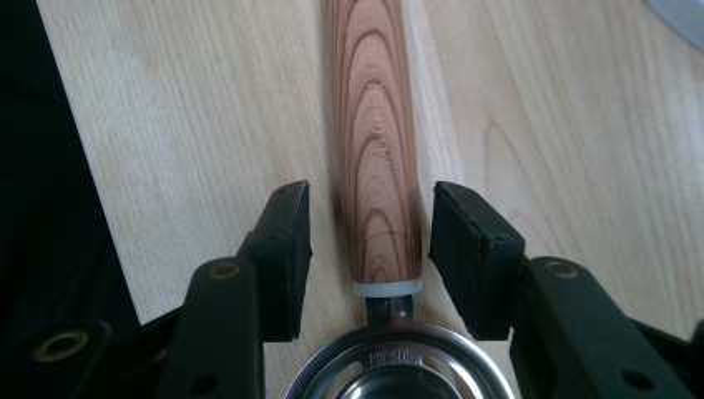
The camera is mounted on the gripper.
<question>Need to know the nearer one: the spot at pixel [200, 130] or the spot at pixel [487, 221].</question>
<answer>The spot at pixel [487, 221]</answer>
<question>Determine whether the spot at pixel [422, 165] or the handle located at [374, 123] is closer to the camera.</question>
<answer>The handle located at [374, 123]</answer>
<question>camera to the spot at pixel [198, 359] distance pls
In meters, please.</question>
<answer>0.049m</answer>
<question>How far from the camera would you say the spot at pixel [249, 68] is, in meters?</question>
<answer>0.115m</answer>
<question>Give me the direct distance from the spot at pixel [487, 221] to the spot at pixel [249, 68]. In meters, please.</question>
<answer>0.086m</answer>
<question>I'd like the distance from the camera to the spot at pixel [656, 95]. In meters, please.</question>
<answer>0.121m</answer>
<question>Please compute the straight-line distance between the handle located at [374, 123] and the spot at pixel [200, 130]. In meters, please.</question>
<answer>0.057m</answer>
<question>Range to the spot at pixel [258, 195], in meters?</question>
<answer>0.116m</answer>
